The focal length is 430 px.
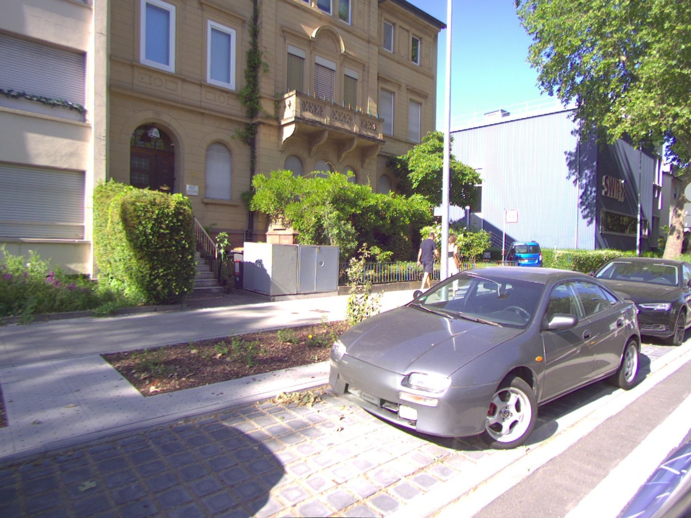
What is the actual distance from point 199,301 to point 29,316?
3.24 meters

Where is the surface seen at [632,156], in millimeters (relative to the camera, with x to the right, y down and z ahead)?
(25081, -8610, 38327)

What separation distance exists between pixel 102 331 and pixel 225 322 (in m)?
1.84

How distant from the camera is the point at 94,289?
337 inches

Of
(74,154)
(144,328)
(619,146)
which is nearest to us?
(144,328)

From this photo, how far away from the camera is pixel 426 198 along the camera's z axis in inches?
706

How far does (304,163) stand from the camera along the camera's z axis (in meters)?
15.6

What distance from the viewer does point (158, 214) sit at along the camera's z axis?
7896 mm

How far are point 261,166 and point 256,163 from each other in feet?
0.74

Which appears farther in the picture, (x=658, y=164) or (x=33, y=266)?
(x=658, y=164)

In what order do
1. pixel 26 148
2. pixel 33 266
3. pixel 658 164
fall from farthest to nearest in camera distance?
pixel 658 164 > pixel 26 148 > pixel 33 266

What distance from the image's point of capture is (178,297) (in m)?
8.40

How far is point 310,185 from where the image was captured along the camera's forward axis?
12307 millimetres

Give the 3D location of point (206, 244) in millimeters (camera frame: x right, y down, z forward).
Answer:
(-4360, -440, 13233)

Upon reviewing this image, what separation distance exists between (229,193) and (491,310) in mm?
10756

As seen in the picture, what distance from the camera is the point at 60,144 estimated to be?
998cm

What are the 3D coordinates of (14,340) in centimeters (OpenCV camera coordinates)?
(-445, 105, 562)

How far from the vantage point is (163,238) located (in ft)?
26.2

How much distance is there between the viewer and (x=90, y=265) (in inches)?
413

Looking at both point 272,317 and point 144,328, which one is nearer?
point 144,328

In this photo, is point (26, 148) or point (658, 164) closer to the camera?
point (26, 148)

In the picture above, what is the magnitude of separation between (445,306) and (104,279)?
9165 millimetres

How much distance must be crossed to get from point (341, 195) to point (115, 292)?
7874 mm
